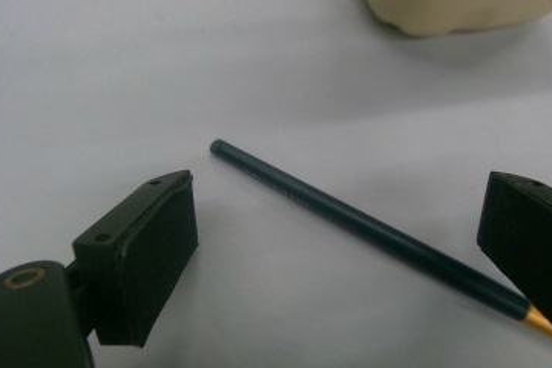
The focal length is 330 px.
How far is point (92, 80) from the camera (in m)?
0.123
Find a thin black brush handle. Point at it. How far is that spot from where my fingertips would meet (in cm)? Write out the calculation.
Where the fingertips would meet: pixel (333, 190), depth: about 11.2 cm
Thin black brush handle: pixel (394, 241), depth: about 11.0 cm
Forward = object depth - fingertip depth = 11.0 - 11.2 = -0.2 cm
Right of the fingertips: about 2.0 cm
Down from the fingertips: about 1.7 cm
Distance = sqrt(forward^2 + right^2 + down^2) = sqrt((-0.2)^2 + 2.0^2 + 1.7^2) = 2.6 cm
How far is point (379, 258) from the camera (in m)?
0.110
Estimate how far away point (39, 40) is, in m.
0.127
